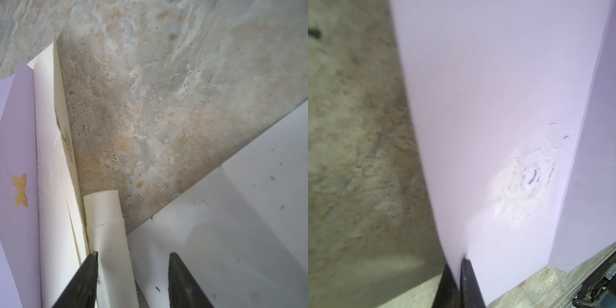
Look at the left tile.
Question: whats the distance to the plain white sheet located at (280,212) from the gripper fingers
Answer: Looks like 8.2 centimetres.

